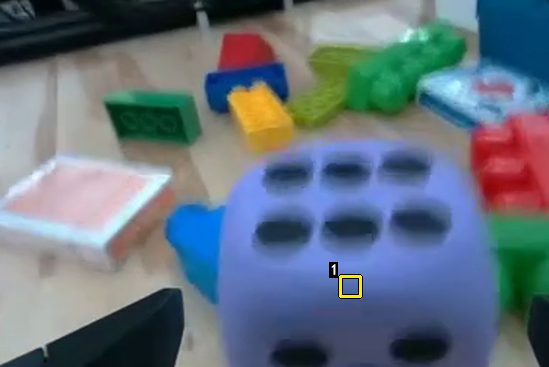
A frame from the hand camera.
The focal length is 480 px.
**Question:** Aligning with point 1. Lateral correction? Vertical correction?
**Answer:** 3 mm to the left, 7 mm up

